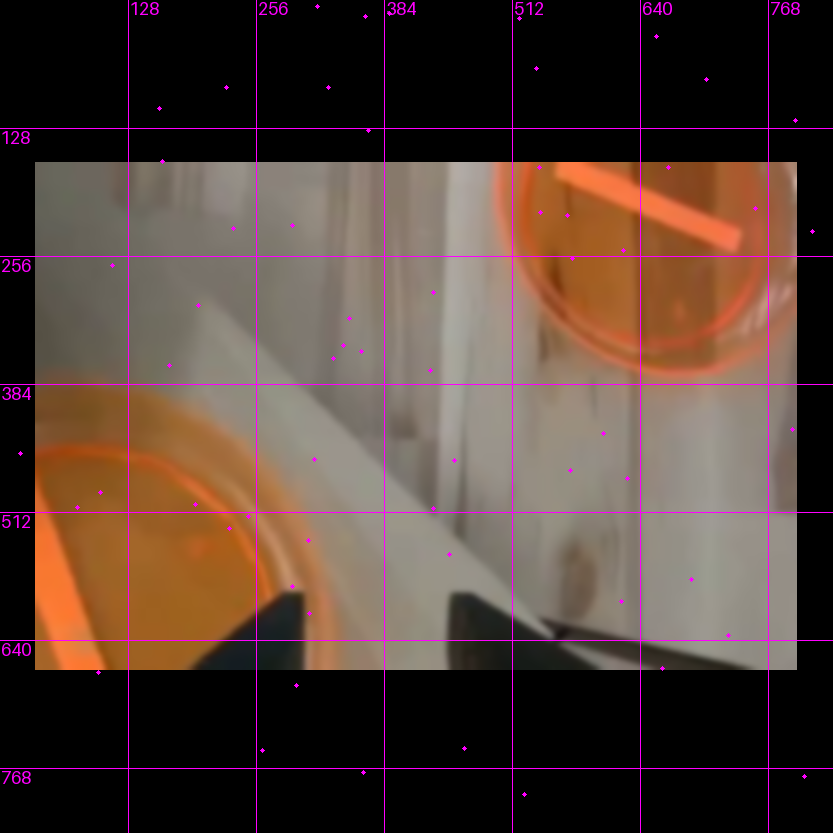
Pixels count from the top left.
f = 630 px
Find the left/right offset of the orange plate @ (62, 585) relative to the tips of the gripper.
left 9.2 cm
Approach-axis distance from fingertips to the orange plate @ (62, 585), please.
7.7 cm
